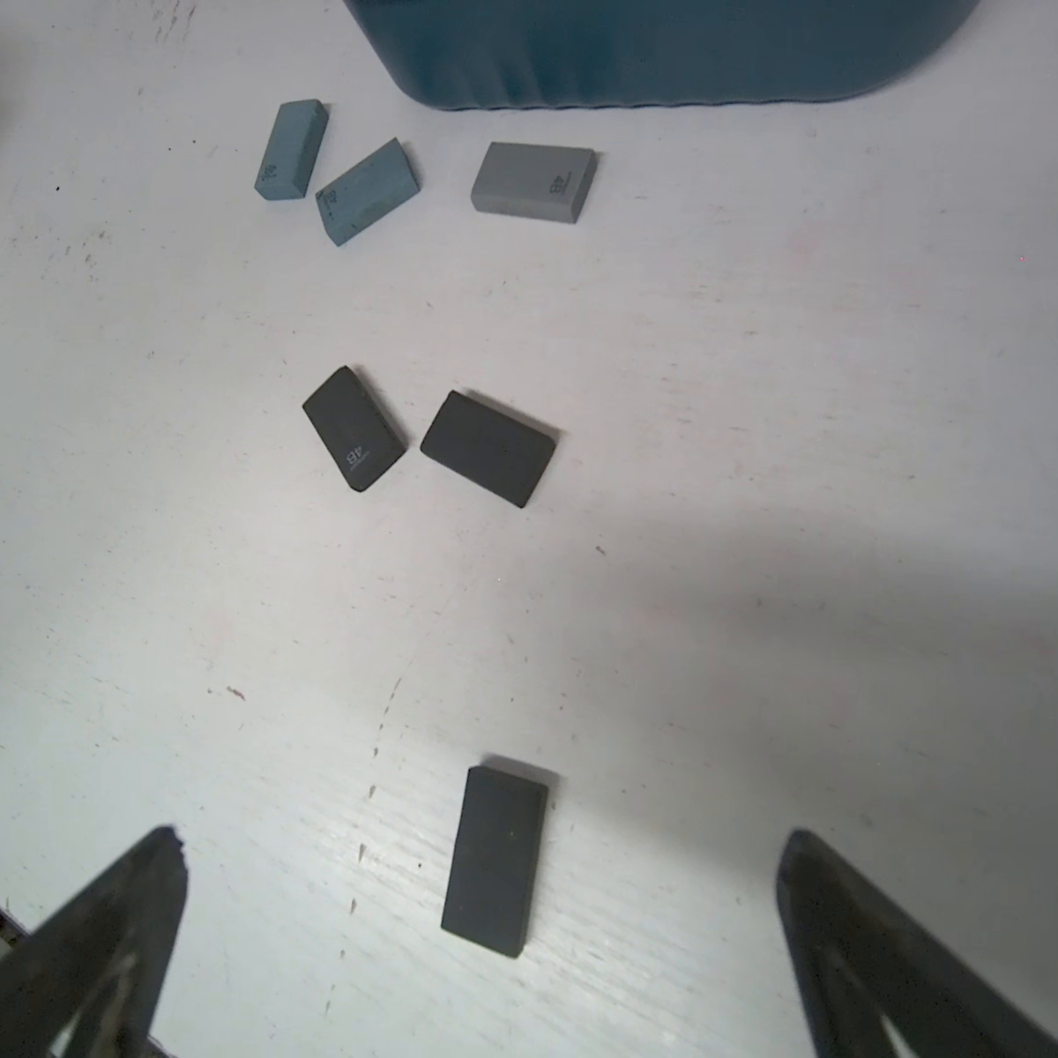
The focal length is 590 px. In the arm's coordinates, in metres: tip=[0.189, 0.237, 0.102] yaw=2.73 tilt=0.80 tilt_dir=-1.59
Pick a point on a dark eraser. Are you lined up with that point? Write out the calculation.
Dark eraser: pixel (496, 846)
Going straight down, the gripper lands at: (589, 785)
Error right in the image ≈ -0.027 m
Error up in the image ≈ -0.017 m
Image right, in the arm's axes = (cos(yaw), sin(yaw)) = (cos(2.73), sin(2.73)) = (-0.916, 0.400)
Image up, in the arm's axes = (-sin(yaw), cos(yaw)) = (-0.400, -0.916)
Move = error right × image right + error up × image up = -0.027 × (-0.916, 0.400) + (-0.017) × (-0.400, -0.916) = (0.032, 0.005) m
Goal = tip + move = (0.189, 0.237) + (0.032, 0.005) = (0.221, 0.242) m
Distance to move = √(0.032² + 0.005²) = 0.032 m
Lined up (within 0.02 m)? 0.032 ≥ 0.02, so no
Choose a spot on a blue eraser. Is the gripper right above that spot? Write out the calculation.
Blue eraser: pixel (379, 182)
Going straight down, the gripper lands at: (589, 785)
Error right in the image ≈ -0.080 m
Error up in the image ≈ 0.225 m
Image right, in the arm's axes = (cos(yaw), sin(yaw)) = (cos(2.73), sin(2.73)) = (-0.916, 0.400)
Image up, in the arm's axes = (-sin(yaw), cos(yaw)) = (-0.400, -0.916)
Move = error right × image right + error up × image up = -0.080 × (-0.916, 0.400) + 0.225 × (-0.400, -0.916) = (-0.017, -0.238) m
Goal = tip + move = (0.189, 0.237) + (-0.017, -0.238) = (0.172, -0.001) m
Distance to move = √((-0.017)² + (-0.238)²) = 0.239 m
Lined up (within 0.02 m)? 0.239 ≥ 0.02, so no
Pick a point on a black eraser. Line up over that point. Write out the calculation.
Black eraser: pixel (344, 413)
Going straight down, the gripper lands at: (589, 785)
Error right in the image ≈ -0.091 m
Error up in the image ≈ 0.125 m
Image right, in the arm's axes = (cos(yaw), sin(yaw)) = (cos(2.73), sin(2.73)) = (-0.916, 0.400)
Image up, in the arm's axes = (-sin(yaw), cos(yaw)) = (-0.400, -0.916)
Move = error right × image right + error up × image up = -0.091 × (-0.916, 0.400) + 0.125 × (-0.400, -0.916) = (0.033, -0.151) m
Goal = tip + move = (0.189, 0.237) + (0.033, -0.151) = (0.222, 0.086) m
Distance to move = √(0.033² + (-0.151)²) = 0.155 m
Lined up to begin with (within 0.02 m)? 0.155 ≥ 0.02, so no
